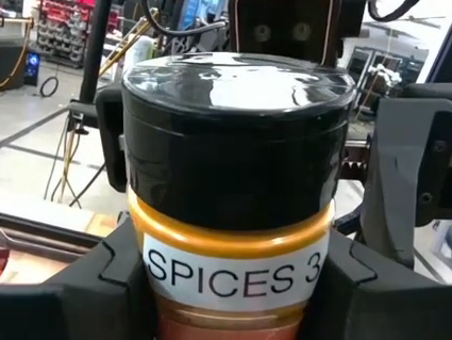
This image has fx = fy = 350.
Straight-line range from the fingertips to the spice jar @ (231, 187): 2.3 in.
